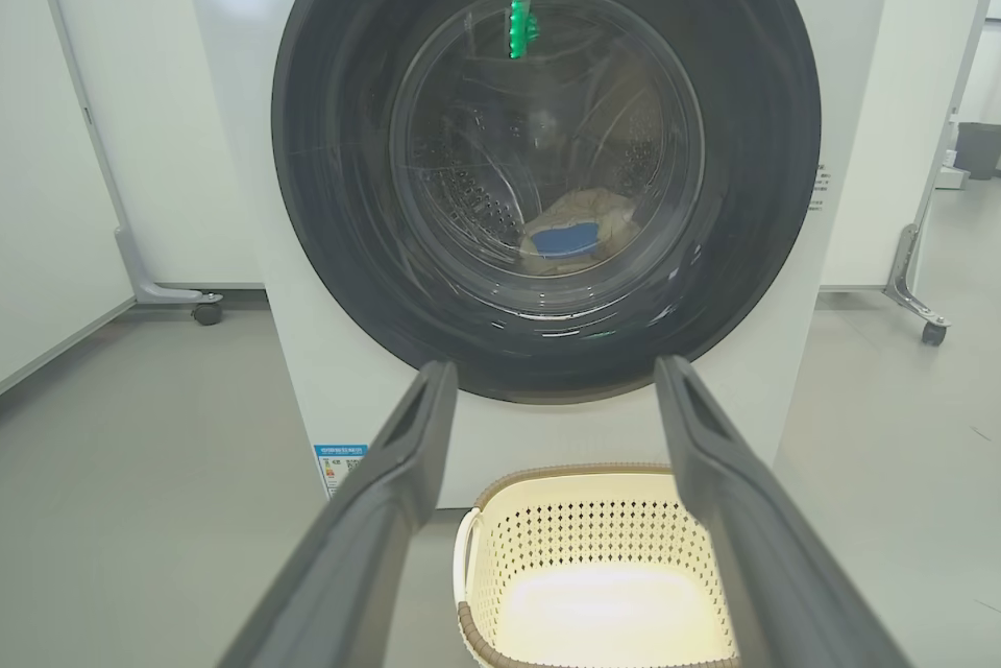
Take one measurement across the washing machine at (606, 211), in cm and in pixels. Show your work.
True span: about 56.3 cm
Endpoints: (251, 211), (834, 211)
Span in pixels = 834 - 251 = 583 px
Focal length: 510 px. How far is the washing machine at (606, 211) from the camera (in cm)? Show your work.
Depth = focal length * true span / span in pixels = 510 * 56.3 / 583 = 49.3 cm
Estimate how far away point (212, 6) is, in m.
0.400
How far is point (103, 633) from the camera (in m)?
0.521
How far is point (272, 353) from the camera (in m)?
1.068
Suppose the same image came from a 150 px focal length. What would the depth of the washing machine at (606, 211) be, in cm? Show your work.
Depth = focal length * true span / span in pixels = 150 * 56.3 / 583 = 14.5 cm
